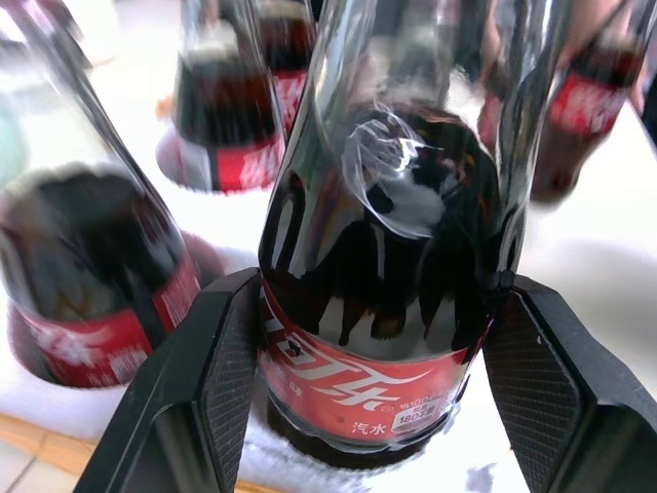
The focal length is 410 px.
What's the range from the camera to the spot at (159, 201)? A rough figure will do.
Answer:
5 in.
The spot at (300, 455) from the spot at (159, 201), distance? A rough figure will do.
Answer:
3 in.
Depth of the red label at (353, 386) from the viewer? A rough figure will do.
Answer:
3 in.
